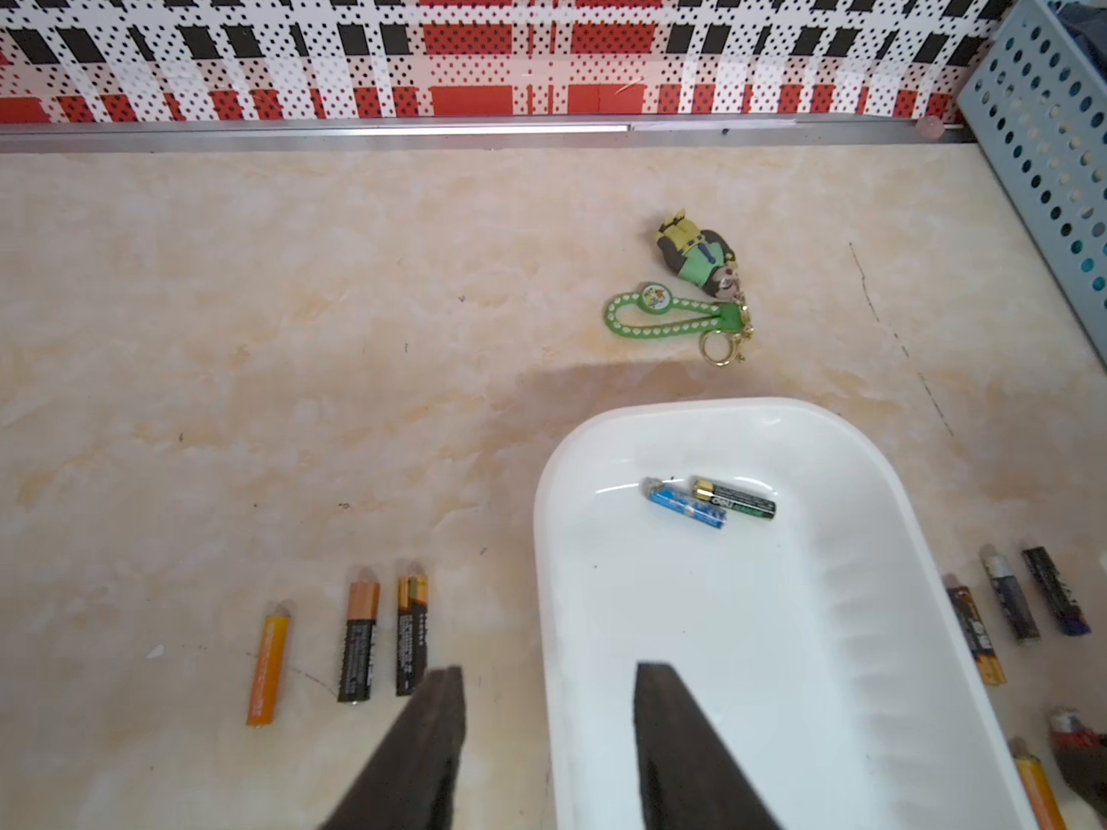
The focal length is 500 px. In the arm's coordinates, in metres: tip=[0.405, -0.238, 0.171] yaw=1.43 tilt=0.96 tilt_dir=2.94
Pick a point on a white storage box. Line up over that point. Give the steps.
White storage box: pixel (546, 585)
Where the gripper would land: (520, 691)
Error right in the image ≈ 0.009 m
Error up in the image ≈ 0.037 m
Image right, in the arm's axes = (cos(yaw), sin(yaw)) = (cos(1.43), sin(1.43)) = (0.140, 0.990)
Image up, in the arm's axes = (-sin(yaw), cos(yaw)) = (-0.990, 0.140)
Move = error right · image right + error up · image up = 0.009 · (0.140, 0.990) + 0.037 · (-0.990, 0.140) = (-0.035, 0.014) m
New position = tip + move = (0.405, -0.238) + (-0.035, 0.014) = (0.370, -0.224) m
Distance to move = √((-0.035)² + 0.014²) = 0.038 m
Lined up to begin with (within 0.02 m)? 0.038 ≥ 0.02, so no
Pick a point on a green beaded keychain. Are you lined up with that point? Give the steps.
Green beaded keychain: pixel (677, 314)
Where the gripper would land: (520, 691)
Error right in the image ≈ 0.102 m
Error up in the image ≈ 0.207 m
Image right, in the arm's axes = (cos(yaw), sin(yaw)) = (cos(1.43), sin(1.43)) = (0.140, 0.990)
Image up, in the arm's axes = (-sin(yaw), cos(yaw)) = (-0.990, 0.140)
Move = error right · image right + error up · image up = 0.102 · (0.140, 0.990) + 0.207 · (-0.990, 0.140) = (-0.191, 0.130) m
New position = tip + move = (0.405, -0.238) + (-0.191, 0.130) = (0.214, -0.108) m
Distance to move = √((-0.191)² + 0.130²) = 0.231 m
Lined up (within 0.02 m)? 0.231 ≥ 0.02, so no
